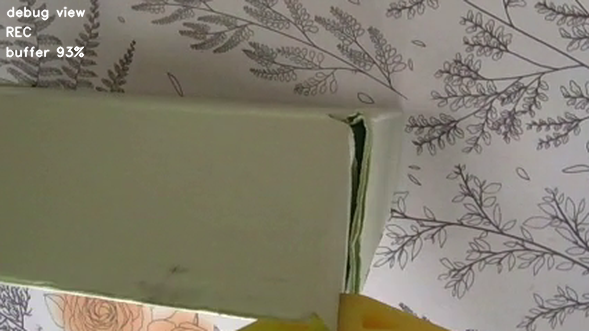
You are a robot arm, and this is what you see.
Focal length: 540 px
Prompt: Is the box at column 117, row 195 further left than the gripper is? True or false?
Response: True.

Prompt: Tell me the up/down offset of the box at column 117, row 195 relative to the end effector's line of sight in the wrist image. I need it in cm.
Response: Up: 2.2 cm.

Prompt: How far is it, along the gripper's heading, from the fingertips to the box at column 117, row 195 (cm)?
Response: 0.7 cm.

